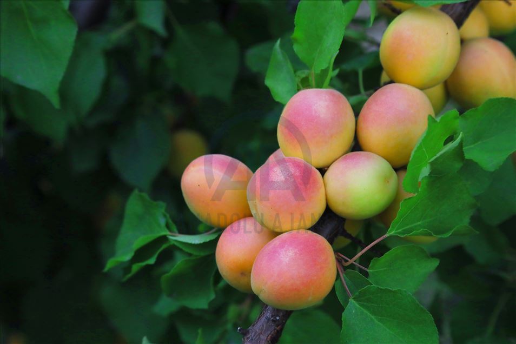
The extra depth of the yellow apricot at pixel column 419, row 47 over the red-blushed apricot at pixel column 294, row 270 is 0.071 meters.
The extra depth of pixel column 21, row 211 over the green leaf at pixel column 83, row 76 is 0.128 meters.
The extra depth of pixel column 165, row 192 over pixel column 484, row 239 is 0.161 meters.
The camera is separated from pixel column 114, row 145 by 0.772 meters.
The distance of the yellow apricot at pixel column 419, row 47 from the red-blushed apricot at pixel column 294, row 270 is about 0.157 meters.
